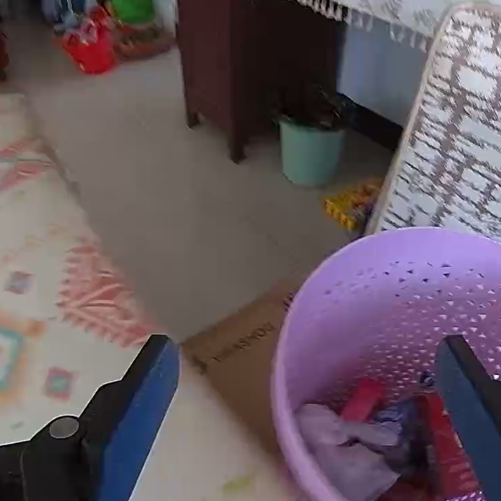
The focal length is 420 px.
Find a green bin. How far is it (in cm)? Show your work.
Position in the image: (308, 152)
Edges: (281, 150), (339, 160)
Apparent size = sqrt((339 - 281)^2 + (160 - 150)^2) = 59 px
True size: about 19.7 cm
Distance = focal length * true size / apparent size = 420 * 19.7 / 59 = 140.2 cm
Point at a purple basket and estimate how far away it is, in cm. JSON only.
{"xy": [376, 310], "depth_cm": 31.7}
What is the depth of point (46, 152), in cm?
34.4
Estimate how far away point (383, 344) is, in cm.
35.0
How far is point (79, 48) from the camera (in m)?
2.045
